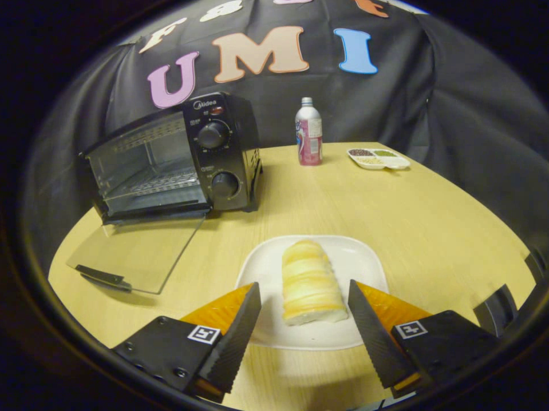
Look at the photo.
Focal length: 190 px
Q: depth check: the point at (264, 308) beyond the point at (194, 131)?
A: no
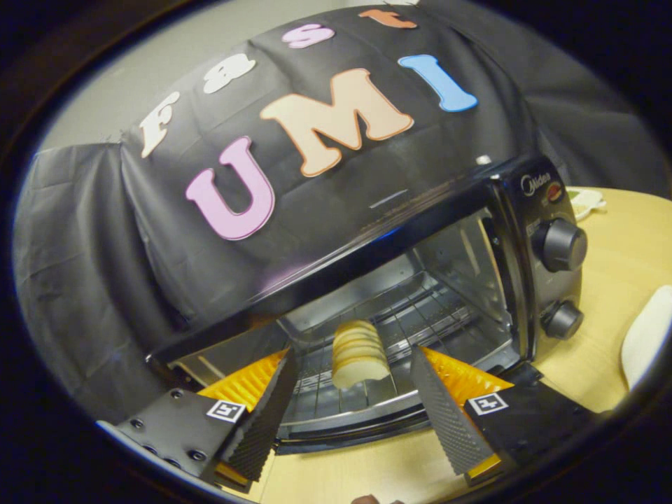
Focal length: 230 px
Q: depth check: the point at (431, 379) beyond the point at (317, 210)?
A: no
